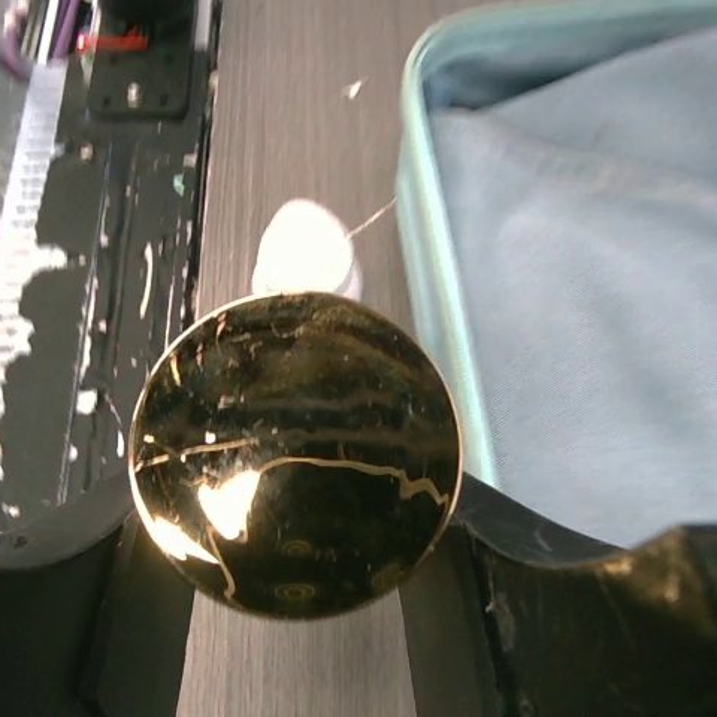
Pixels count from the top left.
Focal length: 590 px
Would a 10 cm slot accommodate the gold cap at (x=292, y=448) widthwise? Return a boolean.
true
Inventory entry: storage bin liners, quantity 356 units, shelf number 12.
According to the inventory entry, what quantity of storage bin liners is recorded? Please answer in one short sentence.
The recorded quantity is 356 units.
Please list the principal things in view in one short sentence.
The view contains a shiny gold round item, a white rounded object, a fabric-lined container with a pale teal rim, a grey wood-grain surface, black equipment and the dark gripper fingers.
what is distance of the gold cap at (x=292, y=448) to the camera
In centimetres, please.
8.3
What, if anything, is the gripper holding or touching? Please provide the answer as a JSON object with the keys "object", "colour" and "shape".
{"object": "shiny disc-like item", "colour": "gold", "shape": "round"}
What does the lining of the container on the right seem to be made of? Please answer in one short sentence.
The lining seems to be made of woven fabric.
